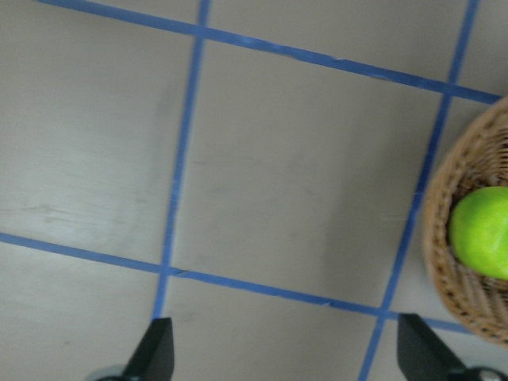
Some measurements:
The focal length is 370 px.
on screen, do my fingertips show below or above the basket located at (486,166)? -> In the image, the fingertips are below the basket located at (486,166).
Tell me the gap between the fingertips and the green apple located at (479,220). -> I'd put it at 23.7 centimetres.
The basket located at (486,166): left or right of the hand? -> I'm going with right.
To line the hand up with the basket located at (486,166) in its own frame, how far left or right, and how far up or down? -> The gripper should go 20.8 centimetres right and 5.9 centimetres up.
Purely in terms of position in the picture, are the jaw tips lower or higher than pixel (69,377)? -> In the picture, the jaw tips appear higher than pixel (69,377).
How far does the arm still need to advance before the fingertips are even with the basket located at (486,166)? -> Still 20.1 centimetres.
